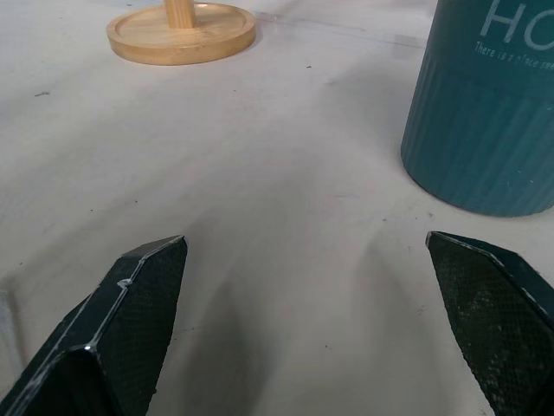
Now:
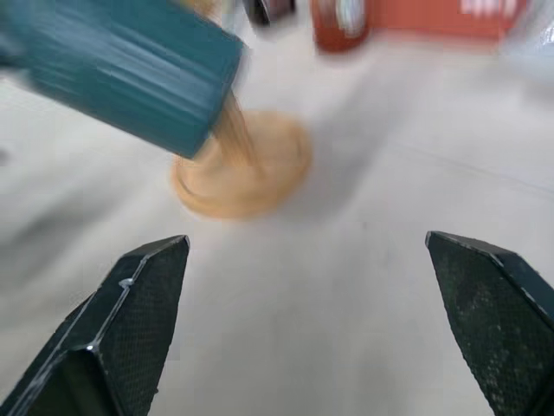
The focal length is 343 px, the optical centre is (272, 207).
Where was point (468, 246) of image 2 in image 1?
on the gripper
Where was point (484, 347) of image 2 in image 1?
on the gripper
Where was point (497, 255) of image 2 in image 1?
on the gripper
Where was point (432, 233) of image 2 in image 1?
on the gripper
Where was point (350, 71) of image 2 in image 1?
out of view
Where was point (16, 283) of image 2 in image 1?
out of view
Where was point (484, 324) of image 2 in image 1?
on the gripper
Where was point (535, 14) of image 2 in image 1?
out of view
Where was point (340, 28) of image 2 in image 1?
out of view
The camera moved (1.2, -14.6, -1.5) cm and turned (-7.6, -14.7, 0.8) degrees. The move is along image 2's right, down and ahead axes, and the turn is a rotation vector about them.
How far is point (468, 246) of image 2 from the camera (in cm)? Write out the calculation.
Match in image 1: it moves with the camera, so can't triangulate
Estimated depth ≈ 8.1 cm
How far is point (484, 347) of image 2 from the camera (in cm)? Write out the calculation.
Match in image 1: it moves with the camera, so can't triangulate
Estimated depth ≈ 7.4 cm
